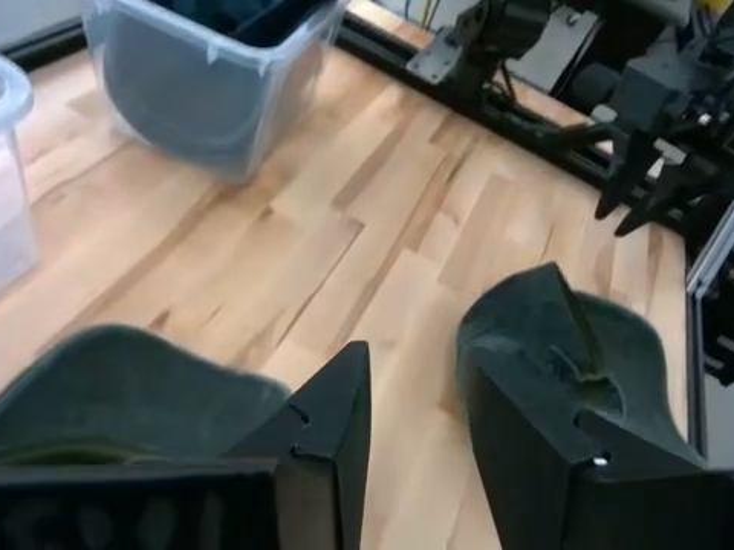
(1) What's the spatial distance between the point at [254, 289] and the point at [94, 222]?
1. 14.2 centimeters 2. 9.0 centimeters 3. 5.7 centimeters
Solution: 1.
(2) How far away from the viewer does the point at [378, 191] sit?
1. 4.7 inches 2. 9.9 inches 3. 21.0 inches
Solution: 3.
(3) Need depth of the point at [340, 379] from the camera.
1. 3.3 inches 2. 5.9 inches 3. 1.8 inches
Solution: 1.
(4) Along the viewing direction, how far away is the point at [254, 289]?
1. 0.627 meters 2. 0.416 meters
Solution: 2.
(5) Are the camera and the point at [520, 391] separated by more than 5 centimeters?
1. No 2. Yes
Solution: 2.
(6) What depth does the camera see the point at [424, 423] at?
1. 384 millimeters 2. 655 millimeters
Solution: 1.
